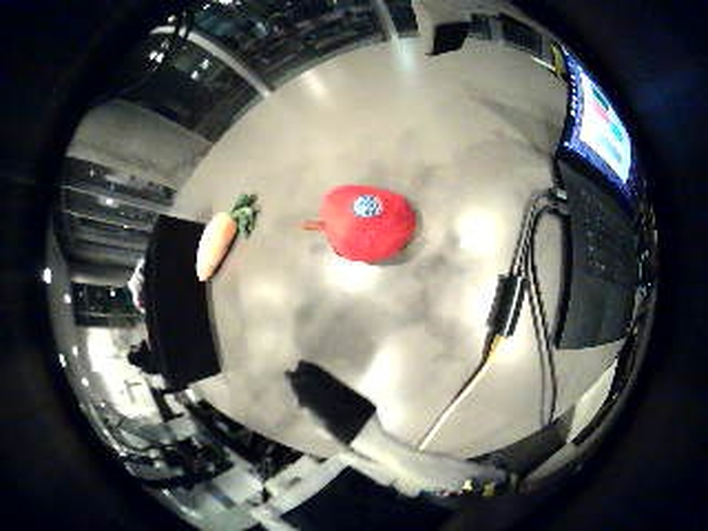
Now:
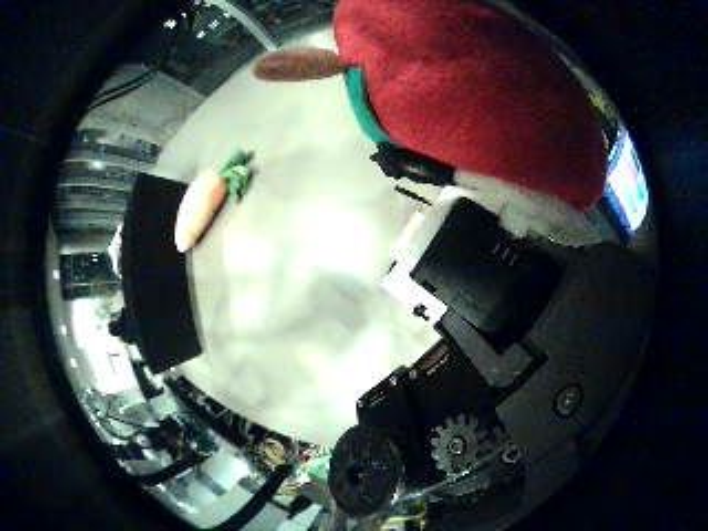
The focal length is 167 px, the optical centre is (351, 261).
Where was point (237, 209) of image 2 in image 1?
[247, 244]
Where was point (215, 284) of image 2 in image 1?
[233, 311]
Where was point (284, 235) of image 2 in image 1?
[287, 263]
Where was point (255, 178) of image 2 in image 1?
[259, 216]
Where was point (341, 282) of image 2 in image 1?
[337, 298]
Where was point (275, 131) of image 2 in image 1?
[272, 175]
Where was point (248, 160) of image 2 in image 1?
[253, 202]
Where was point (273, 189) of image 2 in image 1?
[275, 225]
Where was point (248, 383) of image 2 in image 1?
[266, 403]
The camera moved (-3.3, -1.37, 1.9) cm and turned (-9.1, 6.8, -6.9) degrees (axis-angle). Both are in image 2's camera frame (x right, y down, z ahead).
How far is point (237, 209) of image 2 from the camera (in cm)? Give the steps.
In image 1: (247, 244)
Lens distortion: too large to triangulate
Depth ≈ 22.0 cm
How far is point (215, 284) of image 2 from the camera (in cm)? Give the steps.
In image 1: (233, 311)
Lens distortion: too large to triangulate
Depth ≈ 23.6 cm
